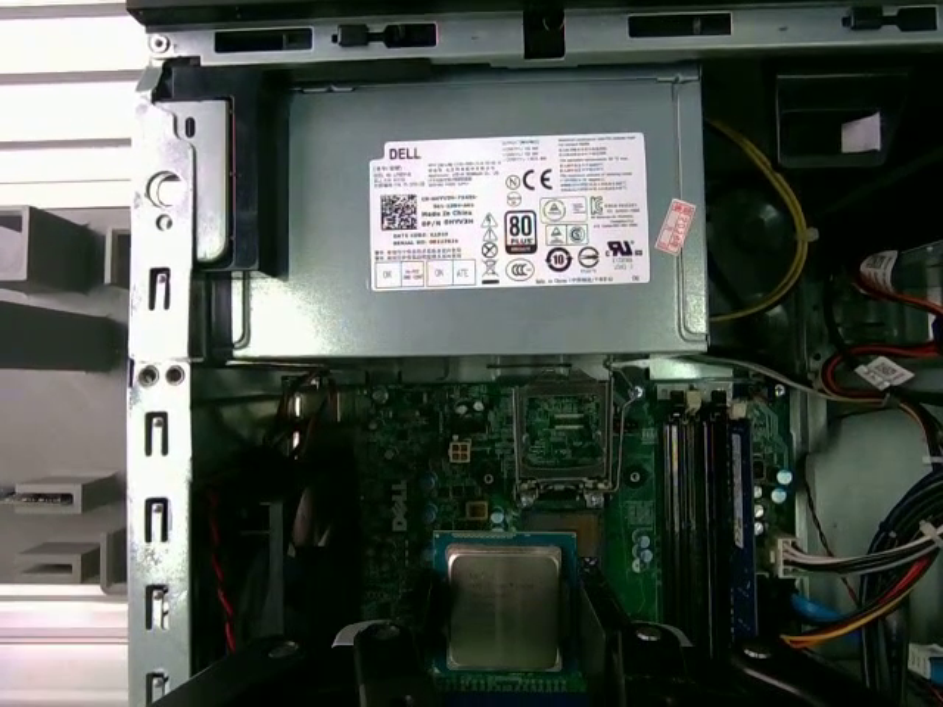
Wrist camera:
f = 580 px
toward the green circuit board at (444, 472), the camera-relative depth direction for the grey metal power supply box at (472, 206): farther
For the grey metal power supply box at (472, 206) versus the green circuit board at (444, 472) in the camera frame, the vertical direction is up.
